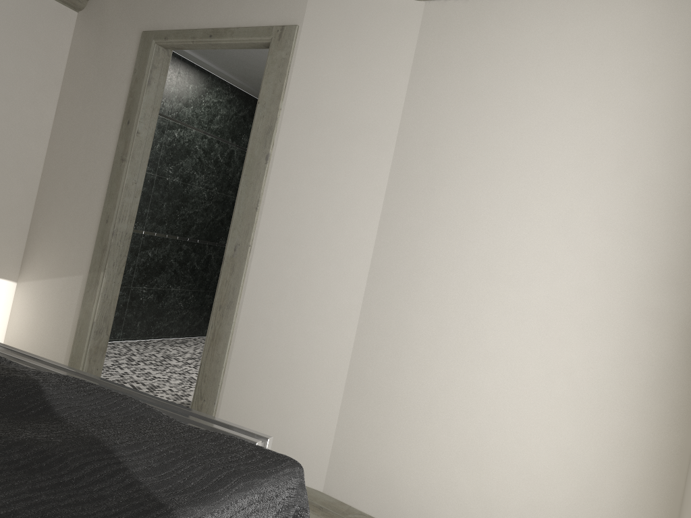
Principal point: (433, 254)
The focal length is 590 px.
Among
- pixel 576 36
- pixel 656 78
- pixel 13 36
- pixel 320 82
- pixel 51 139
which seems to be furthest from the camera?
pixel 51 139

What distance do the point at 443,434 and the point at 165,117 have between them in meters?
4.40

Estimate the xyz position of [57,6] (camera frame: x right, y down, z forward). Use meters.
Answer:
(-2.87, -1.89, 4.49)

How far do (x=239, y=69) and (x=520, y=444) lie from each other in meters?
4.79

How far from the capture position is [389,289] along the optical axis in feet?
10.1

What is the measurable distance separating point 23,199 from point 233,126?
7.97ft

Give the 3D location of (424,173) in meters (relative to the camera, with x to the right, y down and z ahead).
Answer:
(-0.05, -0.42, 3.06)

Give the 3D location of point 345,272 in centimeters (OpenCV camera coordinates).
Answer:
(-48, 10, 320)

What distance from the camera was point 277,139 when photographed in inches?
135

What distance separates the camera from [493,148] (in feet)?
9.45

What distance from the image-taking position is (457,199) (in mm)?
2944

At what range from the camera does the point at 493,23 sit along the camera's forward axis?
9.74ft

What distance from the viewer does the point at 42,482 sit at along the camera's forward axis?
100cm

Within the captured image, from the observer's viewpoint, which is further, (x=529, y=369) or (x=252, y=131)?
(x=252, y=131)

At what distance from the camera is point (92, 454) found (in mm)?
1127

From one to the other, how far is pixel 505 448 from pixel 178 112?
476 centimetres

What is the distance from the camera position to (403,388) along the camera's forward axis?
2961mm

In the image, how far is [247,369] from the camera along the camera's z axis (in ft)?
11.0

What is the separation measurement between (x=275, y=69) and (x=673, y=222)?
2387 millimetres

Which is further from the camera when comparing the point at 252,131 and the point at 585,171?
the point at 252,131

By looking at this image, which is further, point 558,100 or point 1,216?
point 1,216

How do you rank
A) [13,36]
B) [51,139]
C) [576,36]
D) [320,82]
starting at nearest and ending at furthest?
[576,36] < [320,82] < [13,36] < [51,139]

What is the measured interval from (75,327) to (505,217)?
10.6 feet
